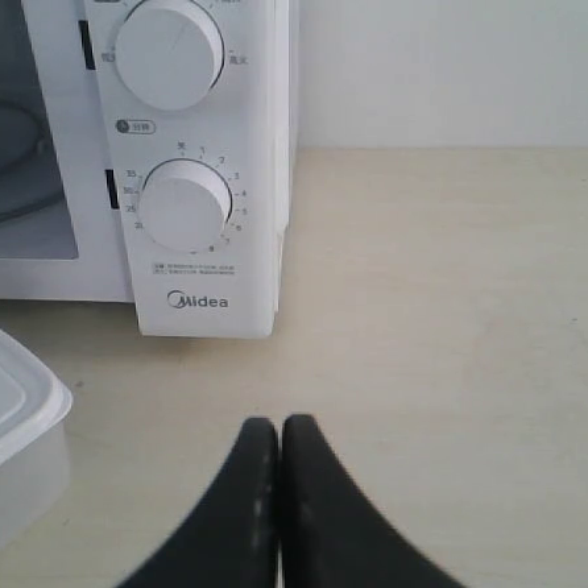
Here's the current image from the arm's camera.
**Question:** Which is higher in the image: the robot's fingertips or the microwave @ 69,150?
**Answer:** In the image, the microwave @ 69,150 appears higher than the robot's fingertips.

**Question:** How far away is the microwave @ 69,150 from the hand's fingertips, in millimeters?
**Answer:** 286 millimeters, roughly.

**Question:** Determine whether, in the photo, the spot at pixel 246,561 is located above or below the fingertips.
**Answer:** In the photo, the spot at pixel 246,561 is below the fingertips.

